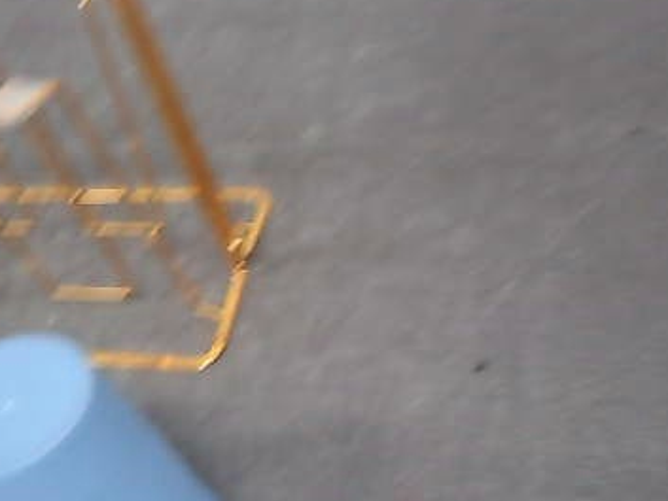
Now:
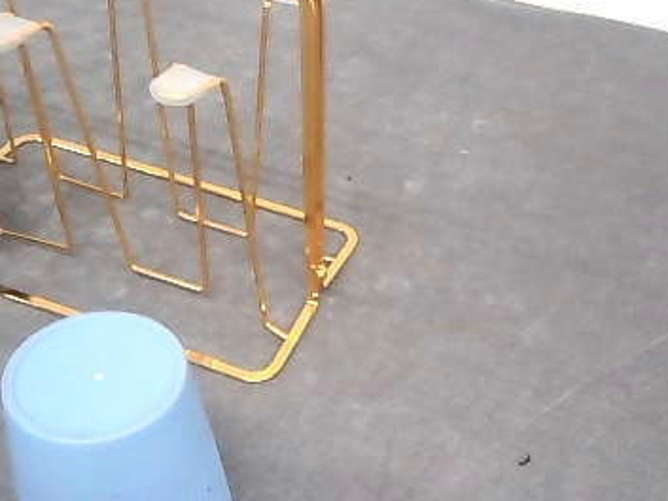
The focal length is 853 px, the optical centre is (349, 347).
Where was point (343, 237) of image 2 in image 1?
[255, 203]
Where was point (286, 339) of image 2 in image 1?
[222, 318]
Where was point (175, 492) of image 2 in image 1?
[124, 493]
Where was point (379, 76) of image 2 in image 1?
[255, 36]
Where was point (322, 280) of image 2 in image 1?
[239, 252]
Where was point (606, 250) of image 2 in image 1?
[515, 138]
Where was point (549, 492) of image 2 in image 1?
[510, 388]
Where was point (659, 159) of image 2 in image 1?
[548, 34]
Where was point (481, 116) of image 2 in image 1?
[364, 44]
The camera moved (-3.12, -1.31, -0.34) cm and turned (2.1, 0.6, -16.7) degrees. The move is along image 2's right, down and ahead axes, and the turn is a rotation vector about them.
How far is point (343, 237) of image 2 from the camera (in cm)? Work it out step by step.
In image 1: (255, 203)
Lens distortion: small
Corrected for the turn = (255, 203) rotated by (-2.1, -0.6, 16.7) degrees = (287, 212)
Disparity in x = 287 - 343 = -56 px
Pixels from centre = 287 - 349 = -62 px
Depth = (focal length × move right - pixels from centre × move ahead) / disparity = (853 × (-3.12) - (-62) × (-0.34)) / (-56) = (-2661.36 - 21.08) / (-56) = -2682.44 / (-56) = 47.9 cm
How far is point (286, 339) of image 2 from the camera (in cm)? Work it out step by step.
In image 1: (222, 318)
Lens distortion: small
Corrected for the turn = (222, 318) rotated by (-2.1, -0.6, 16.7) degrees = (222, 312)
Disparity in x = 222 - 286 = -64 px
Pixels from centre = 222 - 349 = -127 px
Depth = (focal length × move right - pixels from centre × move ahead) / disparity = (853 × (-3.12) - (-127) × (-0.34)) / (-64) = (-2661.36 - 43.18) / (-64) = -2704.54 / (-64) = 42.3 cm
